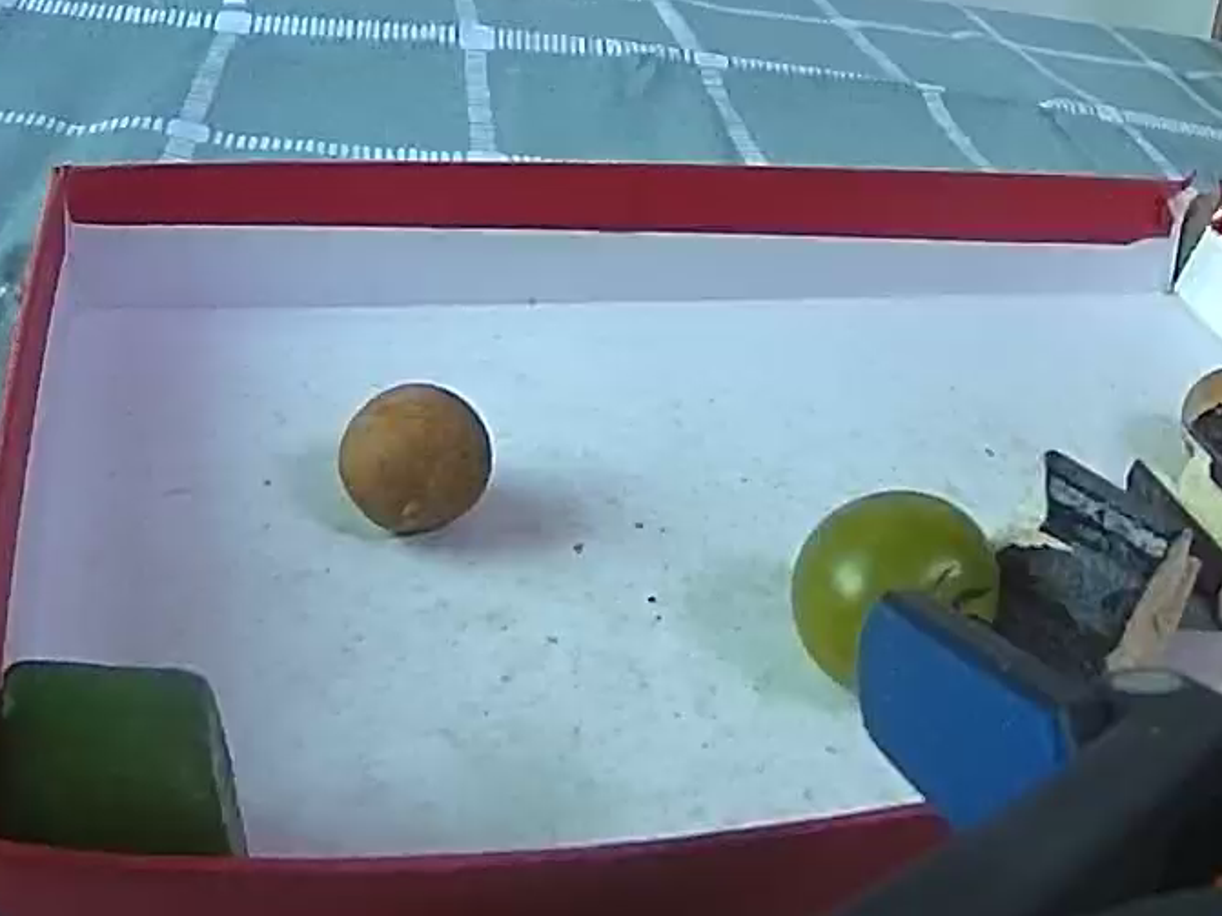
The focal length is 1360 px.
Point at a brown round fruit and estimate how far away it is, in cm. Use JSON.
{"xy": [414, 461], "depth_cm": 23.3}
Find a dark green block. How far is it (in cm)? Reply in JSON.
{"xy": [113, 751], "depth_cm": 15.2}
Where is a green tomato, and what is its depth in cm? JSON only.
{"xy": [876, 550], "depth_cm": 20.6}
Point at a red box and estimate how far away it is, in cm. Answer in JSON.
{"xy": [454, 880], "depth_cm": 13.9}
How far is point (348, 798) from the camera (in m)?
0.185
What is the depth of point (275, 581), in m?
0.227
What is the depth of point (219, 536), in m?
0.237
